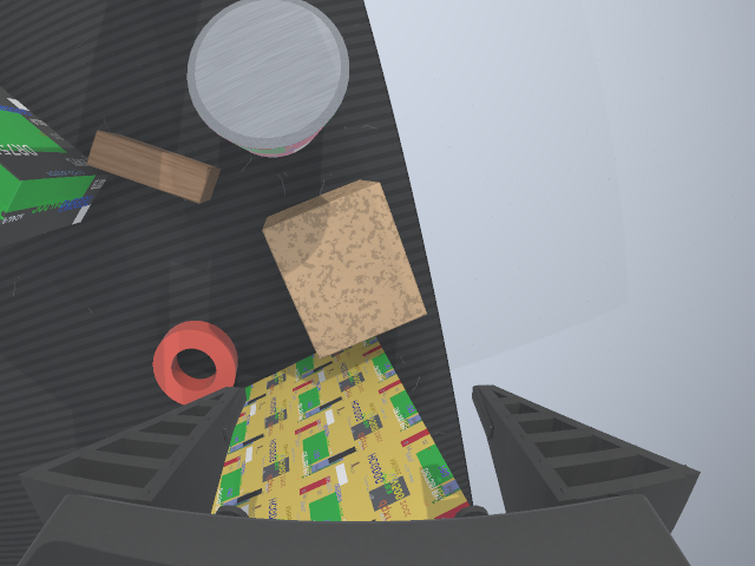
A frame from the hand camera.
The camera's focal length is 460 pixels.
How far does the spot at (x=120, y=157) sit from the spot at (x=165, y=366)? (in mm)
141 millimeters
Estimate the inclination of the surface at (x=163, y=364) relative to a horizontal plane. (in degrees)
0°
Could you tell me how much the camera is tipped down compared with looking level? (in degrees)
72°
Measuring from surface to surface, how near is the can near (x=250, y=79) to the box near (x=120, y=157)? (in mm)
20 millimeters
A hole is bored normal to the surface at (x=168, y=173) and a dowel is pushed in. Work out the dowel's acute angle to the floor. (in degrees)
90°
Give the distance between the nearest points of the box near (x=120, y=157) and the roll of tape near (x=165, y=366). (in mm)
85 millimeters
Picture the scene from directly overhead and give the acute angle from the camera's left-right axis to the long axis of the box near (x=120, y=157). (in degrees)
22°
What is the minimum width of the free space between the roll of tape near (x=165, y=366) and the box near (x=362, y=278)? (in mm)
58 millimeters
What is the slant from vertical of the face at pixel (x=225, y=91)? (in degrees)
90°
